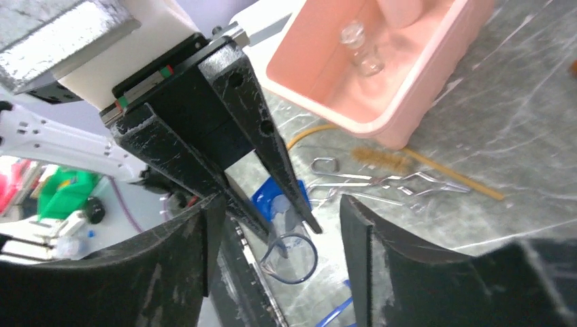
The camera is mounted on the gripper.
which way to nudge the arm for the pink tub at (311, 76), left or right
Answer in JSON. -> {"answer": "right"}
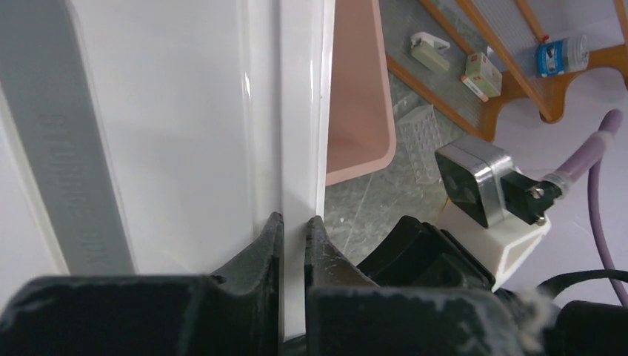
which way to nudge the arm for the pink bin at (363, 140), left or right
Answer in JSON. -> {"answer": "right"}
